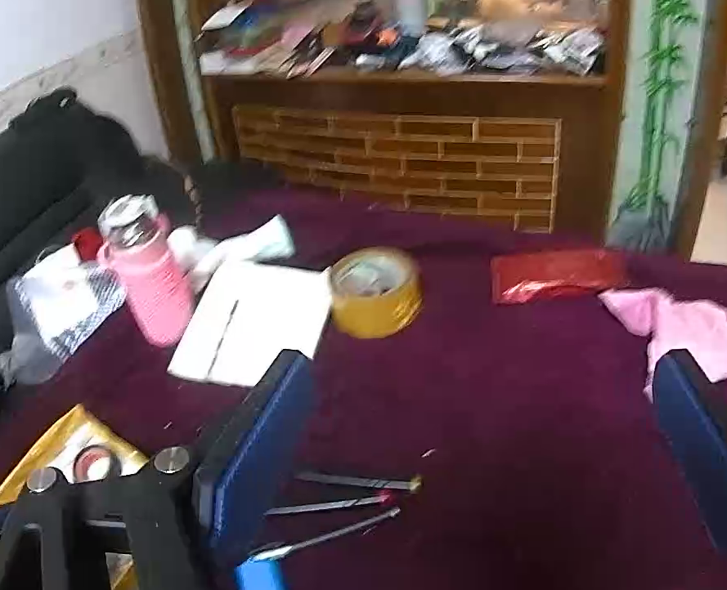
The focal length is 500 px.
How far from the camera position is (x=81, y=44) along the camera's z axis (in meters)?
1.42

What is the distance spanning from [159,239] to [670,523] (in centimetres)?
58.9

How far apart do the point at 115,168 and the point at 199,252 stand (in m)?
1.02

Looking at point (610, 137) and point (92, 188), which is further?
point (92, 188)

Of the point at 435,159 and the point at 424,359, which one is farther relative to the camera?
the point at 435,159

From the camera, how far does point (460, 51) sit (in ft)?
3.55

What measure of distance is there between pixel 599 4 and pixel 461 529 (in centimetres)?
116.8

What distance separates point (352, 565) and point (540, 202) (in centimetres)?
106.2

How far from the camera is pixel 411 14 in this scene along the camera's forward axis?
1.19 metres

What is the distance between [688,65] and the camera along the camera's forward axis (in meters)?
0.96

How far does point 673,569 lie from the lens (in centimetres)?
31.2

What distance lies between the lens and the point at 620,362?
494mm

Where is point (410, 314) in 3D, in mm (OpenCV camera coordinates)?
(56, 23, 594)

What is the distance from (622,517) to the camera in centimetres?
36.3

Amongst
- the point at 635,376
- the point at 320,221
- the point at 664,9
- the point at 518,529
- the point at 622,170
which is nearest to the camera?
the point at 518,529

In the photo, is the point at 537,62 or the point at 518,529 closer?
the point at 518,529

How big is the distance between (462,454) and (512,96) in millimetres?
904

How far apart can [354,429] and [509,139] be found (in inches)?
35.28

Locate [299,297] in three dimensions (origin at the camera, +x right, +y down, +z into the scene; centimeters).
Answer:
(-8.1, 0.5, 63.1)

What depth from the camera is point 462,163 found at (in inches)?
47.68

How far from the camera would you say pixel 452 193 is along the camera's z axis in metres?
1.27

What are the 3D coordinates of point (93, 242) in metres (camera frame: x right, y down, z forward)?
(-0.757, -0.115, 1.247)

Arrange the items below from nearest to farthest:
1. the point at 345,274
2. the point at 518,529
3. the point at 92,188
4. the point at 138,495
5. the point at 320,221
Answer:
the point at 138,495 → the point at 518,529 → the point at 345,274 → the point at 320,221 → the point at 92,188
